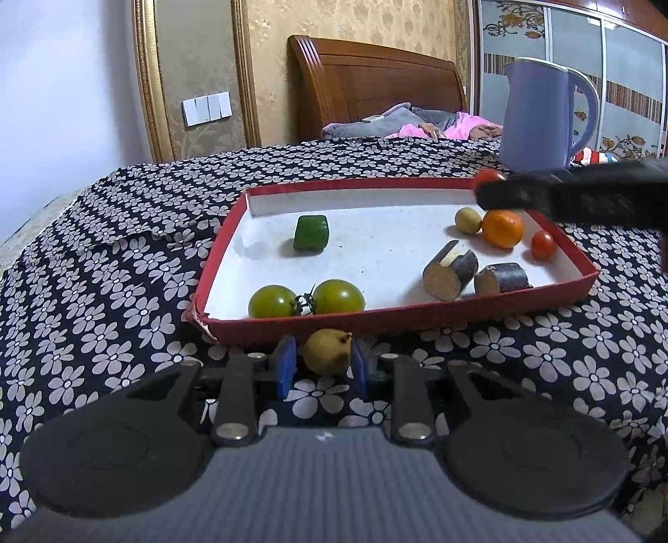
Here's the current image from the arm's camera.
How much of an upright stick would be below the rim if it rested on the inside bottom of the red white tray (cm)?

3.1

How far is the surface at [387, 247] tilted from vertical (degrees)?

87

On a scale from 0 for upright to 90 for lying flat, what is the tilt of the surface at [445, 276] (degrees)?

4

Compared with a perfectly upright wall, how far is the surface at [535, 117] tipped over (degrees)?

7

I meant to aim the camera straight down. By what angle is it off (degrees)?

53

